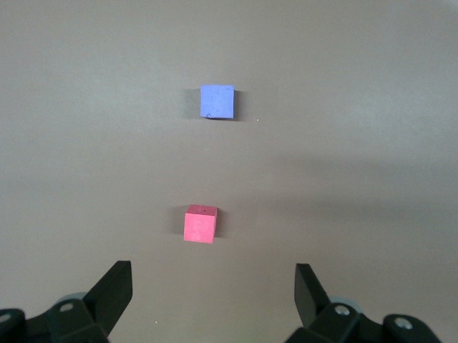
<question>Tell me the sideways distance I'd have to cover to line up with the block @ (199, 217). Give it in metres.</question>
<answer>Left: 0.054 metres</answer>
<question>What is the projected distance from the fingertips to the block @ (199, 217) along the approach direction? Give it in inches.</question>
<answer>15.2 inches</answer>
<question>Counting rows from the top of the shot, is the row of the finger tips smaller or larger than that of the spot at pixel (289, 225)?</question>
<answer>Larger</answer>
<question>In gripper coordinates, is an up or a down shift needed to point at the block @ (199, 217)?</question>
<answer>Down</answer>
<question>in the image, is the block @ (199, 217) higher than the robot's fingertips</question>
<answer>Yes</answer>
